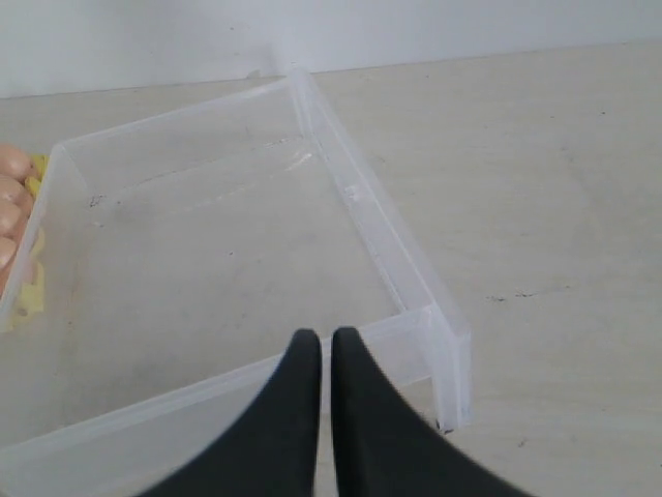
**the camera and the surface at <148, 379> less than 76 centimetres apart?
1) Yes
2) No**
1)

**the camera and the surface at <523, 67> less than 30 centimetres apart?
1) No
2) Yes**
1)

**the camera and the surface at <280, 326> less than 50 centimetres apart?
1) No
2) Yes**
2)

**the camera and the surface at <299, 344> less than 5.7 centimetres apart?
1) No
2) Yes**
1)

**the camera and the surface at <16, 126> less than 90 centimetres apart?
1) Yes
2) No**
1)

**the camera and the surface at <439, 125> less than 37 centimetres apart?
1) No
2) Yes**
1)

